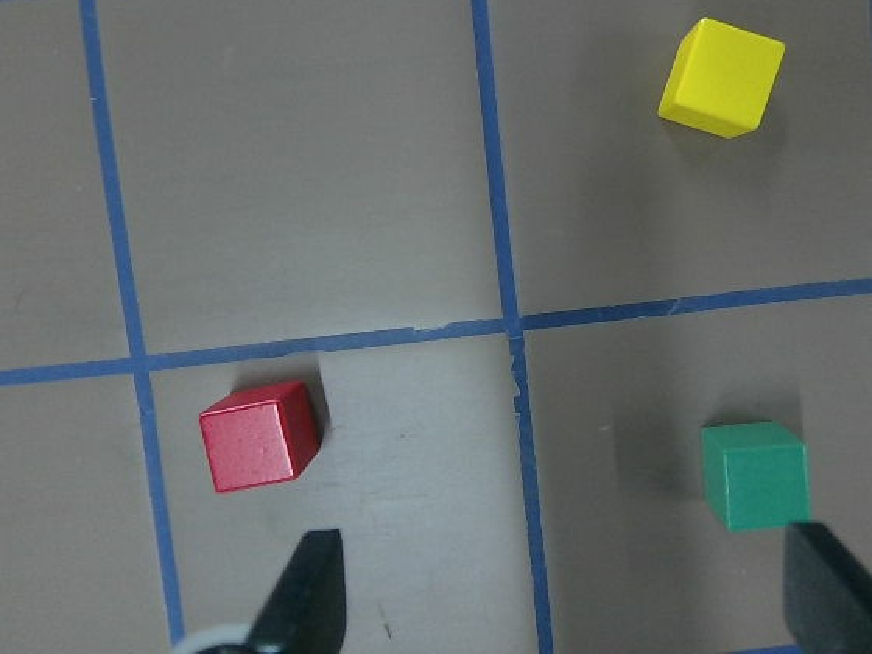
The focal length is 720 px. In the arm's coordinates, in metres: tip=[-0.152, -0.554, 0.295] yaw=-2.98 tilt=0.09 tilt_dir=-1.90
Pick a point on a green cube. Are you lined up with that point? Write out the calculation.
Green cube: at (755, 475)
Spot straight below the gripper: (507, 357)
Gap right in the image ~ 0.139 m
Gap up in the image ~ -0.065 m
Image right, in the arm's axes = (cos(yaw), sin(yaw)) = (cos(-2.98), sin(-2.98)) = (-0.987, -0.161)
Image up, in the arm's axes = (-sin(yaw), cos(yaw)) = (0.161, -0.987)
Move = gap right * image right + gap up * image up = 0.139 * (-0.987, -0.161) + (-0.065) * (0.161, -0.987) = (-0.148, 0.042) m
New position = tip + move = (-0.152, -0.554) + (-0.148, 0.042) = (-0.300, -0.512) m
Distance to move = sqrt((-0.148)**2 + 0.042**2) = 0.154 m
Lined up (within 0.02 m)? 0.154 >= 0.02, so no
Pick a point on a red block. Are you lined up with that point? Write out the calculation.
Red block: at (260, 432)
Spot straight below the gripper: (507, 357)
Gap right in the image ~ -0.142 m
Gap up in the image ~ -0.033 m
Image right, in the arm's axes = (cos(yaw), sin(yaw)) = (cos(-2.98), sin(-2.98)) = (-0.987, -0.161)
Image up, in the arm's axes = (-sin(yaw), cos(yaw)) = (0.161, -0.987)
Move = gap right * image right + gap up * image up = -0.142 * (-0.987, -0.161) + (-0.033) * (0.161, -0.987) = (0.135, 0.055) m
New position = tip + move = (-0.152, -0.554) + (0.135, 0.055) = (-0.017, -0.499) m
Distance to move = sqrt(0.135**2 + 0.055**2) = 0.146 m
Lined up (within 0.02 m)? 0.146 >= 0.02, so no
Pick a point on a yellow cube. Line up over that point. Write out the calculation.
Yellow cube: at (718, 89)
Spot straight below the gripper: (507, 357)
Gap right in the image ~ 0.118 m
Gap up in the image ~ 0.152 m
Image right, in the arm's axes = (cos(yaw), sin(yaw)) = (cos(-2.98), sin(-2.98)) = (-0.987, -0.161)
Image up, in the arm's axes = (-sin(yaw), cos(yaw)) = (0.161, -0.987)
Move = gap right * image right + gap up * image up = 0.118 * (-0.987, -0.161) + 0.152 * (0.161, -0.987) = (-0.092, -0.169) m
New position = tip + move = (-0.152, -0.554) + (-0.092, -0.169) = (-0.244, -0.723) m
Distance to move = sqrt((-0.092)**2 + (-0.169)**2) = 0.192 m
Lined up already (within 0.02 m)? 0.192 >= 0.02, so no
